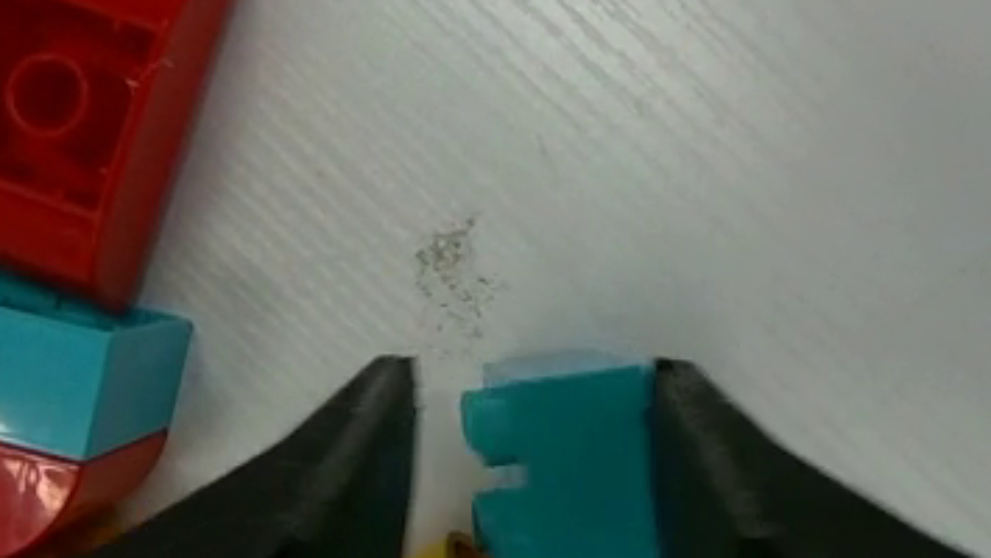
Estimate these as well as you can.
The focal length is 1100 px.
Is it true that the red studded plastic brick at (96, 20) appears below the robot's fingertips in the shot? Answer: no
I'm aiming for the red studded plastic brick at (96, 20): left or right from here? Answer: left
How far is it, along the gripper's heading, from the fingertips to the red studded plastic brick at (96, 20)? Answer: 5.0 centimeters
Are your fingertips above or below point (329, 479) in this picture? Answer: above
